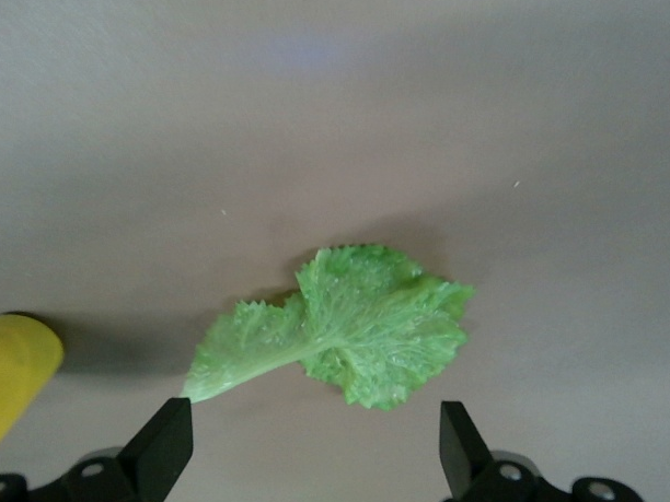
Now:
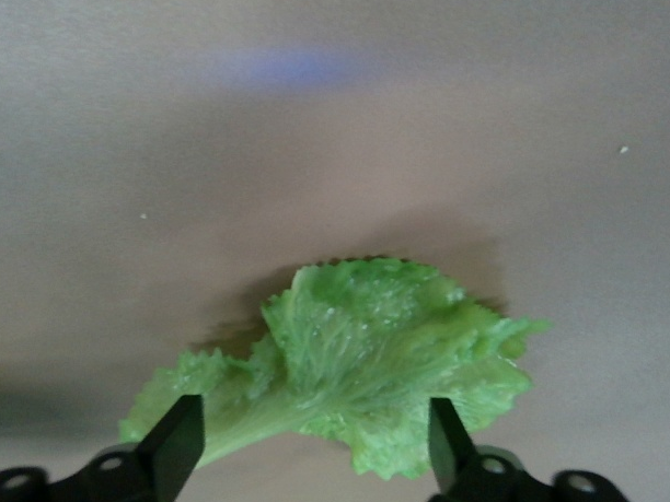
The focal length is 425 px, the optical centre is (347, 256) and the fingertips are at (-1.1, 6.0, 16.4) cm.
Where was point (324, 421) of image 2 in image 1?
[325, 367]
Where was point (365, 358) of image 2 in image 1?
[357, 312]
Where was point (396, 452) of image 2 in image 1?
[376, 386]
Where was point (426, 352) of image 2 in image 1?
[397, 305]
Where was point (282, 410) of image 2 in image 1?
[303, 343]
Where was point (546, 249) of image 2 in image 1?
[476, 244]
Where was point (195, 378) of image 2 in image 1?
[246, 321]
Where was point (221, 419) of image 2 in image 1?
[262, 349]
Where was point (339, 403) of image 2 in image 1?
[340, 341]
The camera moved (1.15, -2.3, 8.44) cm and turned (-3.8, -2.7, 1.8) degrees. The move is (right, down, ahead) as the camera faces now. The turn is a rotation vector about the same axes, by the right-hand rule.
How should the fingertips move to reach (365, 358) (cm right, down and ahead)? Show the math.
Match in image 1: (357, 312)
Lens distortion: small
Without the rotation = (357, 312) rotated by (3.8, 2.7, -1.8) degrees = (378, 283)
Shift in y = 283 − 358 = -75 px
Pixels from centre = 283 − 256 = 27 px
Depth = (focal length × move down − pixels from centre × move ahead) ÷ shift = (425 × (-2.3) − 27 × 8.44) ÷ (-75) = (-977.5 − 227.88) ÷ (-75) = -1205.38 ÷ (-75) = 16.1 cm
Right of the camera = (x − centre x) × depth ÷ focal length = (365 − 347) × 16.1 ÷ 425 = 0.7 cm
Down from the camera = (y − centre y) × depth ÷ focal length = (358 − 256) × 16.1 ÷ 425 = 3.9 cm
Offset = (right, down, depth) − fingertips = (0.7, 3.9, 16.1) − (-1.1, 6.0, 16.4) = (1.8, -2.1, -0.3) cm
Between the fingers? no
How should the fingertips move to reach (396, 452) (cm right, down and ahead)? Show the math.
Match in image 1: (376, 386)
Lens distortion: small
Without the rotation = (376, 386) rotated by (3.8, 2.7, -1.8) degrees = (399, 355)
Shift in y = 355 − 452 = -97 px
Pixels from centre = 355 − 256 = 99 px
Depth = (focal length × move down − pixels from centre × move ahead) ÷ shift = (425 × (-2.3) − 99 × 8.44) ÷ (-97) = (-977.5 − 835.56) ÷ (-97) = -1813.06 ÷ (-97) = 18.7 cm
Right of the camera = (x − centre x) × depth ÷ focal length = (396 − 347) × 18.7 ÷ 425 = 2.2 cm
Down from the camera = (y − centre y) × depth ÷ focal length = (452 − 256) × 18.7 ÷ 425 = 8.6 cm
Offset = (right, down, depth) − fingertips = (2.2, 8.6, 18.7) − (-1.1, 6.0, 16.4) = (3.3, 2.6, 2.3) cm
Between the fingers? no
